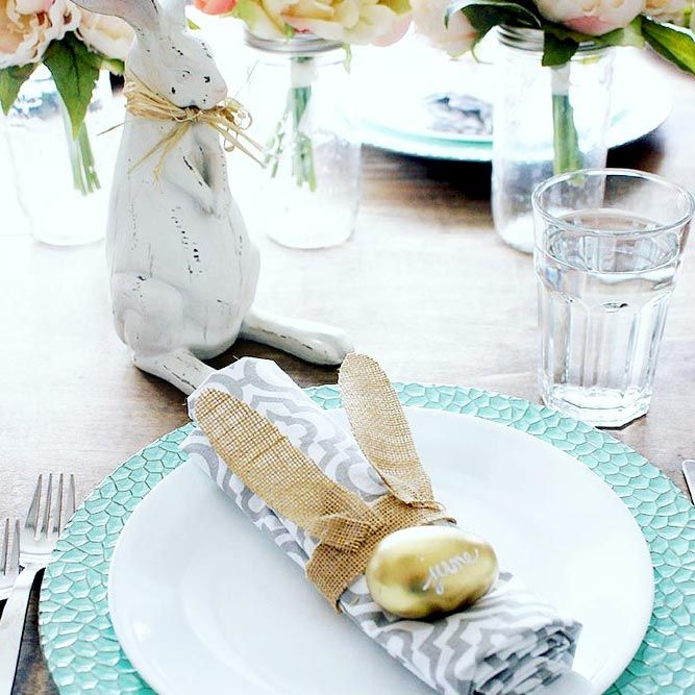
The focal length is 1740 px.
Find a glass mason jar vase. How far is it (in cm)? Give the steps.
Location: (544, 125)
Endpoints: (511, 244), (581, 46)
Size in the image = sqrt((581 - 511)**2 + (244 - 46)**2) = 210 px
True size ~ 15.1 cm
Depth = focal length * true size / size in the image = 1740 * 15.1 / 210 = 125.1 cm
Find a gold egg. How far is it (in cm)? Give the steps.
Location: (430, 571)
Endpoints: (367, 578), (496, 563)
Size in the image = sqrt((496 - 367)**2 + (578 - 563)**2) = 130 px
True size ~ 6.3 cm
Depth = focal length * true size / size in the image = 1740 * 6.3 / 130 = 84.3 cm
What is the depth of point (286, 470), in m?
0.928
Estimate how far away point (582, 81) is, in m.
1.237
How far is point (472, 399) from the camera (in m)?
1.057
